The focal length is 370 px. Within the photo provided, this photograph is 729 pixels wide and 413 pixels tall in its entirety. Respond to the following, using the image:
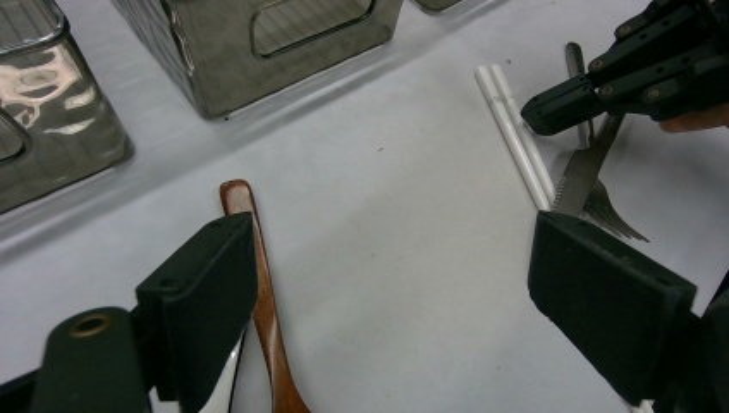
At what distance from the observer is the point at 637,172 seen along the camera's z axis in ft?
0.835

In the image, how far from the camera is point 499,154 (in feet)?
0.790

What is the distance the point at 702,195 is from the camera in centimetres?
25.5

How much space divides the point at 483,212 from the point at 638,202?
0.369ft

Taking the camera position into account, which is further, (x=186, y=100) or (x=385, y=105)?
(x=385, y=105)

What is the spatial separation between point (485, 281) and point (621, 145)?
159mm

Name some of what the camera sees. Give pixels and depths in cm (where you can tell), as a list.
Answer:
- brown wooden spoon (260, 284)
- metal fork (612, 214): 22.6 cm
- serrated knife (578, 178): 23.0 cm

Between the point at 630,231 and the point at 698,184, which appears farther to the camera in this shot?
the point at 698,184

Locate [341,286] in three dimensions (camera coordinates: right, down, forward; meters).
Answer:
(-0.011, 0.039, 0.185)

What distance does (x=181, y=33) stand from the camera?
0.162 meters

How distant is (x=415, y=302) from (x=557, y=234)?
0.123 metres

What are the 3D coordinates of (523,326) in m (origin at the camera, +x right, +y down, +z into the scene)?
(0.082, 0.061, 0.191)

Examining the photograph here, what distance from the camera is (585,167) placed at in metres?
0.236

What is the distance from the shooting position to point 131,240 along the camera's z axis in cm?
17.8

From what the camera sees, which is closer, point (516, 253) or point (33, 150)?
point (33, 150)

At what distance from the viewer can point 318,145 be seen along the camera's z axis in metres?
0.221

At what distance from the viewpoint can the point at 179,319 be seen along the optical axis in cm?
6.3

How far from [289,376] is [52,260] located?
4.73 inches
